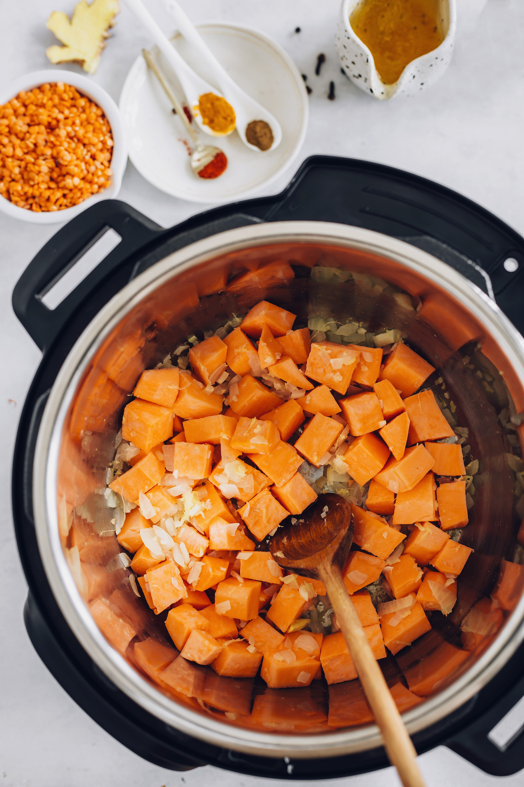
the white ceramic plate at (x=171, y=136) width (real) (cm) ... 12
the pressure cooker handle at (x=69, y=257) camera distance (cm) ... 27
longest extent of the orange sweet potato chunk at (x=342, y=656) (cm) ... 4
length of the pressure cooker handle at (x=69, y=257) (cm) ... 7
